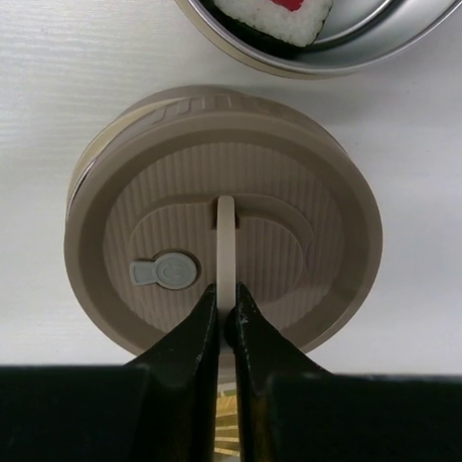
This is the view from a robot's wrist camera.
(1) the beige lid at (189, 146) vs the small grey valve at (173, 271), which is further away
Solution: Probably the small grey valve.
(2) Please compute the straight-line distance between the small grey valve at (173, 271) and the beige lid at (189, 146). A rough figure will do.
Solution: Somewhere around 2 in.
